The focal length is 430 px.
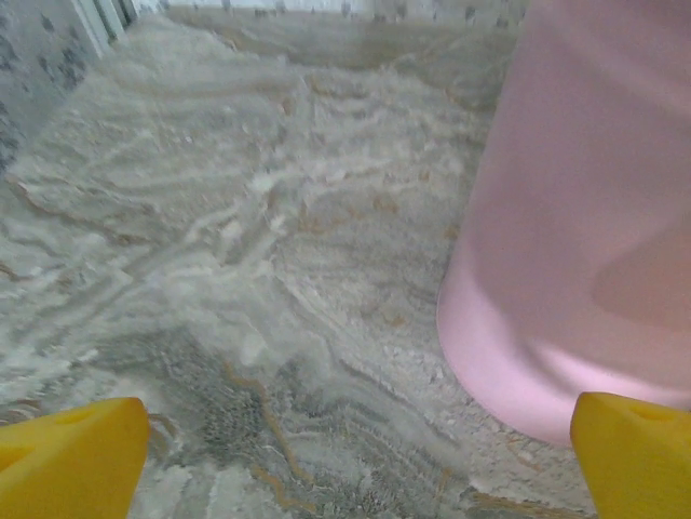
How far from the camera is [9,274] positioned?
0.215 meters

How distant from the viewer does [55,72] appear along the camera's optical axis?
1.204 feet

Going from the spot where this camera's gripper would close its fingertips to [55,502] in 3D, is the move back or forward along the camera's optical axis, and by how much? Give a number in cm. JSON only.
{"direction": "back", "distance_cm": 2.6}

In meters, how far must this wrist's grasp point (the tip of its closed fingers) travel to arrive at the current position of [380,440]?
0.083

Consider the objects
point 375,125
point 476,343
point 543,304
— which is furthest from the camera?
point 375,125

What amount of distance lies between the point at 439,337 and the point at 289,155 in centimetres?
15.0

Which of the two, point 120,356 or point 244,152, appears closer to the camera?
point 120,356

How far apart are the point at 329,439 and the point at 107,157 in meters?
0.224

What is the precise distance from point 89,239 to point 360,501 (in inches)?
7.53

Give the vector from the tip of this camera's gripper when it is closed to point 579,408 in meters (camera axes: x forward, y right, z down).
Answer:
(-0.003, 0.048, -0.003)

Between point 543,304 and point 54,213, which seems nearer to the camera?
point 543,304

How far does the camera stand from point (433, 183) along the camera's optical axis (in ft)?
0.830

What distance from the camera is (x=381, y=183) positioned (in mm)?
253

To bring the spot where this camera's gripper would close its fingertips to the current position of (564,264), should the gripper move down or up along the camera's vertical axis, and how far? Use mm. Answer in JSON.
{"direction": "up", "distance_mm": 34}

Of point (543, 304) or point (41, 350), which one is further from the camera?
point (41, 350)

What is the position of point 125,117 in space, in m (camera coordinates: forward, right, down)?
(0.293, -0.157, -0.100)

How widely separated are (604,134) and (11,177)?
12.33 inches

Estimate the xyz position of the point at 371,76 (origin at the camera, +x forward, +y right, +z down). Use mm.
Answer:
(323, 16, -140)

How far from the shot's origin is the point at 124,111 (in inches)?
11.71

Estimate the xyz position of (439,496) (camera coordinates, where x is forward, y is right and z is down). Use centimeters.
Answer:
(15.5, 3.3, 8.7)

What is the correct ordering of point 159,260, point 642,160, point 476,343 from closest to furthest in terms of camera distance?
point 642,160, point 476,343, point 159,260

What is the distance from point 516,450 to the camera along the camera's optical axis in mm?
165

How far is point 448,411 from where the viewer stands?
17.4 centimetres

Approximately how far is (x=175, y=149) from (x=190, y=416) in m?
0.174

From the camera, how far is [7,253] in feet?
0.731

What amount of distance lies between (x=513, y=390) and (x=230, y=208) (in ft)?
0.569

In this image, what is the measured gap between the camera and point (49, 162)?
265 mm
